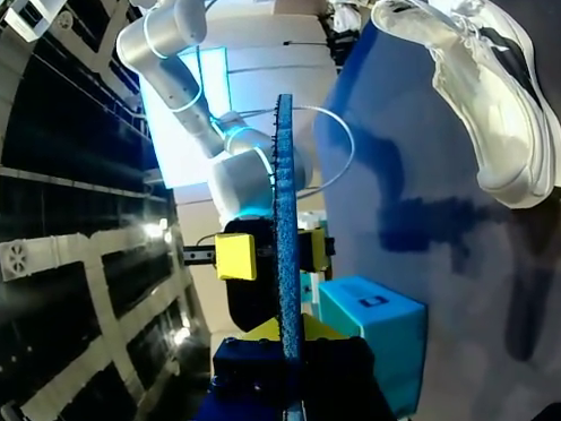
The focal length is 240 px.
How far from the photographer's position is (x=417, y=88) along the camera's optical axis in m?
0.33

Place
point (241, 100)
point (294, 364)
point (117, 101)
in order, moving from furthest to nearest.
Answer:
point (117, 101)
point (241, 100)
point (294, 364)

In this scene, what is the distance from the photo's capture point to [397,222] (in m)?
0.47

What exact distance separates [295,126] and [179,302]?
16.802 feet

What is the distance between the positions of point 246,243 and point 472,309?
347 mm

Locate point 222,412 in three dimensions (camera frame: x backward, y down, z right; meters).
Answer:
(-0.051, 0.060, -0.019)

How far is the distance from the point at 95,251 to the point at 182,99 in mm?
4106

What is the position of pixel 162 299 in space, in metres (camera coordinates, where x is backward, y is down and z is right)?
(-4.725, 1.977, -2.731)

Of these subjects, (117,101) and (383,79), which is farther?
(117,101)

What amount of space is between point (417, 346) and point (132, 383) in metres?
5.03

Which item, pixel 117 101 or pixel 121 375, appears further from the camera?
pixel 117 101

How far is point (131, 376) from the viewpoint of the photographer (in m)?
3.04

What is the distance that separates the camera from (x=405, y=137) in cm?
39.9

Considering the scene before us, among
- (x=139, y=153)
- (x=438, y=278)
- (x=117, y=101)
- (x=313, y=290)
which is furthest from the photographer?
(x=139, y=153)

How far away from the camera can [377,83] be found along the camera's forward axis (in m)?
0.46

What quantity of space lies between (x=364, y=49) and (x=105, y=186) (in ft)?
15.36

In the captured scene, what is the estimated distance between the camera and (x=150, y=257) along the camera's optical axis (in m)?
4.67

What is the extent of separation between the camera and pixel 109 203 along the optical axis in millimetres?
3669

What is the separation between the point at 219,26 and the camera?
2.20m

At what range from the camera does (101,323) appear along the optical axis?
2.87 meters

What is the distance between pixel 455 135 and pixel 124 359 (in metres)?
5.07

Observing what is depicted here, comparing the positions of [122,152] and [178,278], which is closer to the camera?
[122,152]

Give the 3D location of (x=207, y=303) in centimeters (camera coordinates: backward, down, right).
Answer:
(-253.5, 106.6, -85.8)
